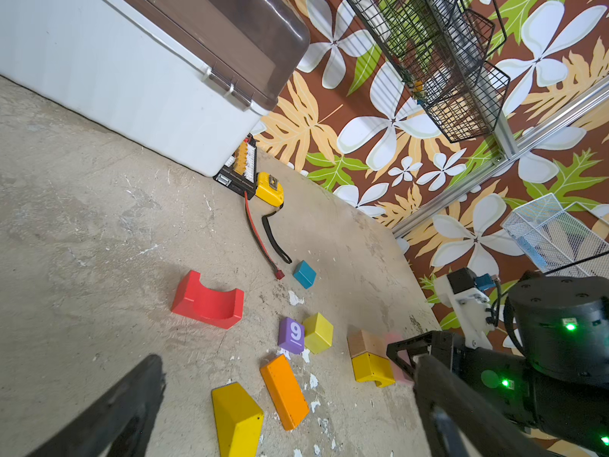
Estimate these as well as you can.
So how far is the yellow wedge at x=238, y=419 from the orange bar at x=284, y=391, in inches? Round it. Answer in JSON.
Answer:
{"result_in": 3}
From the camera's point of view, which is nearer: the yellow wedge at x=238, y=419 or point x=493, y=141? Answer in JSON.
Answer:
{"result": "yellow wedge at x=238, y=419"}
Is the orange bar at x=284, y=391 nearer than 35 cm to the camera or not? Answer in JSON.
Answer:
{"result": true}
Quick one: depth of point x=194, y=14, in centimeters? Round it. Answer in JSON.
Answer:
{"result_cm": 23}
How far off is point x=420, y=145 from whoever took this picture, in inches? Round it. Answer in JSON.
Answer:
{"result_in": 28}
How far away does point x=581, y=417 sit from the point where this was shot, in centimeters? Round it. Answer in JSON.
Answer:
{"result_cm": 21}
